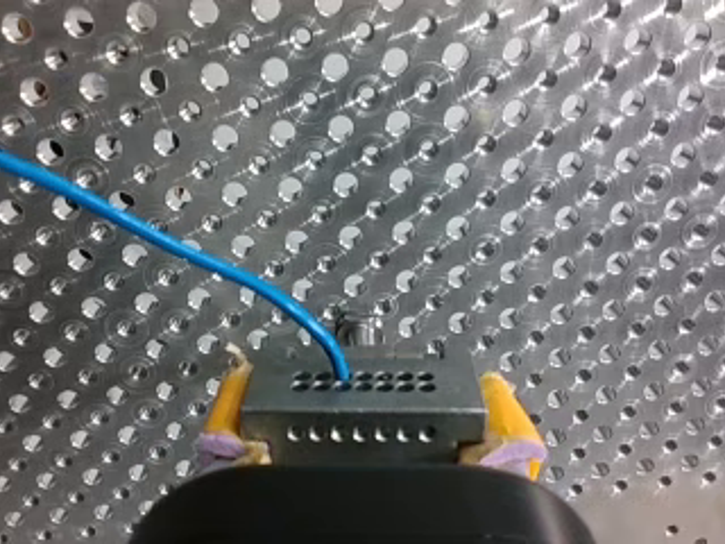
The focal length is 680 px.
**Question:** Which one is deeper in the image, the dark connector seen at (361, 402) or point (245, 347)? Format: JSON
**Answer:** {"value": "point (245, 347)"}

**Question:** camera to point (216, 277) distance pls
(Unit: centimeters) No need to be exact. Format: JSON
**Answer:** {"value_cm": 26}

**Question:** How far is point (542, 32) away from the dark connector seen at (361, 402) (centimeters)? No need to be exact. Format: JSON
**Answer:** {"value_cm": 15}

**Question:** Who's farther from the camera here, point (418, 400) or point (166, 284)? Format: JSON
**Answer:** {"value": "point (166, 284)"}

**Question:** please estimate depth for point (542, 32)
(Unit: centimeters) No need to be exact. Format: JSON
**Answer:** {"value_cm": 23}

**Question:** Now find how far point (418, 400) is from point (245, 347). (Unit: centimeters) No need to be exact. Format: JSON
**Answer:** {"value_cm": 15}

